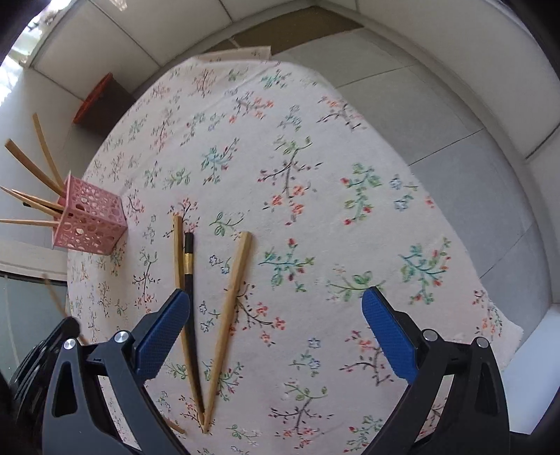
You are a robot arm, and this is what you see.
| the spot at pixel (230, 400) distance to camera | 159 mm. |
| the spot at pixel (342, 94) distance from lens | 481 mm. |
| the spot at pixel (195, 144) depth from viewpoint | 232 mm. |
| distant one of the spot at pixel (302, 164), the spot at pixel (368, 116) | The spot at pixel (368, 116). |
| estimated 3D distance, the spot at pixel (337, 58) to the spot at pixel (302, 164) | 624 mm. |
